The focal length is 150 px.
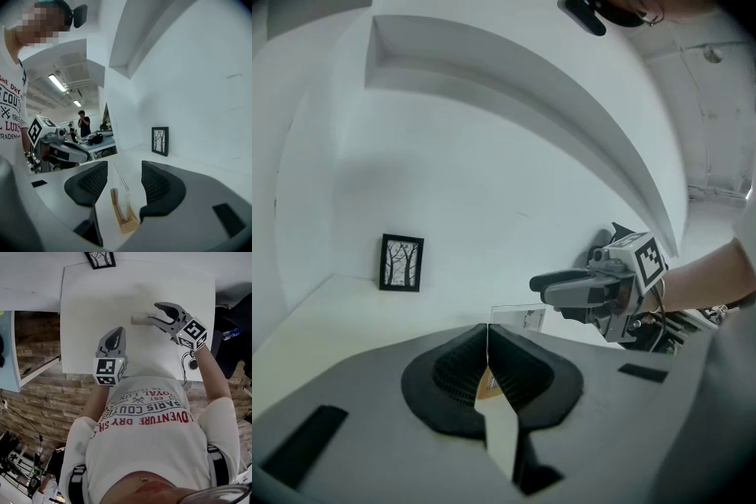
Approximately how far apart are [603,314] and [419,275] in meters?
0.42

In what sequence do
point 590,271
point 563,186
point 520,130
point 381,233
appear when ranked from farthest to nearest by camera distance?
1. point 563,186
2. point 520,130
3. point 381,233
4. point 590,271

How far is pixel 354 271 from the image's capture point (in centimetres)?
30.0

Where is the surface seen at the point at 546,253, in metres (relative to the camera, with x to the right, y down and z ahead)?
(0.165, 0.006, 0.584)

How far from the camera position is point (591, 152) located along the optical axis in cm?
56.9

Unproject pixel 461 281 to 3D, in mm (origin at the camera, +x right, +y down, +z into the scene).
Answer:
(-133, 94, 459)

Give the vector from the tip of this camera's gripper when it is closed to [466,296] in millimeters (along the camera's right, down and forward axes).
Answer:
(-120, 99, 367)

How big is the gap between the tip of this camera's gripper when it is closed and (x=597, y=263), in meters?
0.20

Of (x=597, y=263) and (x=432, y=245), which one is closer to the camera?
(x=597, y=263)

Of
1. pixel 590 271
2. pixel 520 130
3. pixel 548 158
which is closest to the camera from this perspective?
pixel 590 271

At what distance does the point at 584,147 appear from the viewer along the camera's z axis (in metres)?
0.55

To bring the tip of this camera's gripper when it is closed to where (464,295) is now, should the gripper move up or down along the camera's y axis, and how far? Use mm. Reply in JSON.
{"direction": "down", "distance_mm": 91}

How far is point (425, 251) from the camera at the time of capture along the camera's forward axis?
15.19 inches

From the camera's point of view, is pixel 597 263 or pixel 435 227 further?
pixel 435 227

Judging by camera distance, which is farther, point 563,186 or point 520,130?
point 563,186

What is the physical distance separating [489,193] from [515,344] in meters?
0.42

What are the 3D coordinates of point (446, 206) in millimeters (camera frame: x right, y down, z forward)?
(-157, -128, 382)

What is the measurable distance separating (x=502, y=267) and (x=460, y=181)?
306 mm

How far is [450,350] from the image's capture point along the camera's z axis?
6.8cm

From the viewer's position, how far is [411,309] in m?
0.38

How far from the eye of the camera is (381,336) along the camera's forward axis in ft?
1.14

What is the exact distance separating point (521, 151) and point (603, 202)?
514mm

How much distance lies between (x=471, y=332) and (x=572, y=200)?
0.64m

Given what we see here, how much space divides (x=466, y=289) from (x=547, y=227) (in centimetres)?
36.5

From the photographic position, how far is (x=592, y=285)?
177 millimetres

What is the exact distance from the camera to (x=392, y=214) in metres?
0.32

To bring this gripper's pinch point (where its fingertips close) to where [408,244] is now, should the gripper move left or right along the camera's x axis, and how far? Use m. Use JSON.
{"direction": "left", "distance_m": 0.249}
